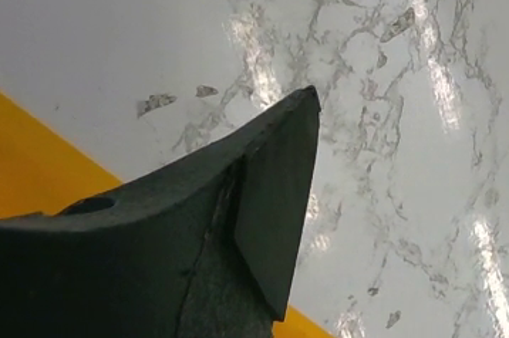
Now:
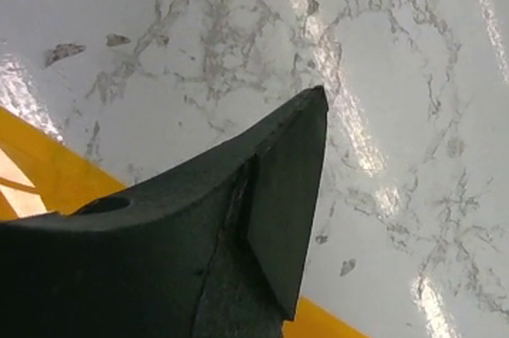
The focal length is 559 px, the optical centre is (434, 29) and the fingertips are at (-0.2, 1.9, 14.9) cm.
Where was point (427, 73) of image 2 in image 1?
[472, 125]
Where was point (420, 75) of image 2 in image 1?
[466, 128]
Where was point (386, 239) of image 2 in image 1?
[428, 289]
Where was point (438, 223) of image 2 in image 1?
[473, 272]
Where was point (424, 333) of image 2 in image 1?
out of view
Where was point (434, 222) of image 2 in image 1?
[469, 271]
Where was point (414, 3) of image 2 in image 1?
[466, 59]
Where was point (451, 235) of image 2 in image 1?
[483, 283]
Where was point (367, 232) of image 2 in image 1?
[413, 282]
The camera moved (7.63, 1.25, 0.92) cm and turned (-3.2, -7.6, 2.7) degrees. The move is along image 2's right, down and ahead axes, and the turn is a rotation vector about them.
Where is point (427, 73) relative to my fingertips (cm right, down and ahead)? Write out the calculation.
Match in image 1: (472, 125)
Lens distortion: small
Corrected for the turn = (472, 125) rotated by (3.2, 7.6, -2.7) degrees = (551, 91)
Disparity in x = 551 - 427 = 124 px
Pixels from centre = 551 - 434 = 117 px
Depth = (focal length * move right - pixels from centre * move ahead) / disparity = (559 * 7.63 - 117 * 0.92) / 124 = (4265.17 - 107.64) / 124 = 4157.53 / 124 = 33.5 cm
Right of the camera = (x - centre x) * depth / focal length = (427 - 434) * 33.5 / 559 = -0.4 cm
Down from the camera = (y - centre y) * depth / focal length = (73 - 29) * 33.5 / 559 = 2.6 cm
Offset = (right, down, depth) - fingertips = (-0.4, 2.6, 33.5) - (-0.2, 1.9, 14.9) = (-0.2, 0.7, 18.6) cm
Between the fingers? no
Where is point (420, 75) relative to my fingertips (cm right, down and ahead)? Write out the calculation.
Match in image 1: (466, 128)
Lens distortion: small
Corrected for the turn = (466, 128) rotated by (3.2, 7.6, -2.7) degrees = (545, 94)
Disparity in x = 545 - 420 = 125 px
Pixels from centre = 545 - 434 = 111 px
Depth = (focal length * move right - pixels from centre * move ahead) / disparity = (559 * 7.63 - 111 * 0.92) / 125 = (4265.17 - 102.12) / 125 = 4163.05 / 125 = 33.3 cm
Right of the camera = (x - centre x) * depth / focal length = (420 - 434) * 33.3 / 559 = -0.8 cm
Down from the camera = (y - centre y) * depth / focal length = (75 - 29) * 33.3 / 559 = 2.7 cm
Offset = (right, down, depth) - fingertips = (-0.8, 2.7, 33.3) - (-0.2, 1.9, 14.9) = (-0.6, 0.8, 18.4) cm
Between the fingers? no
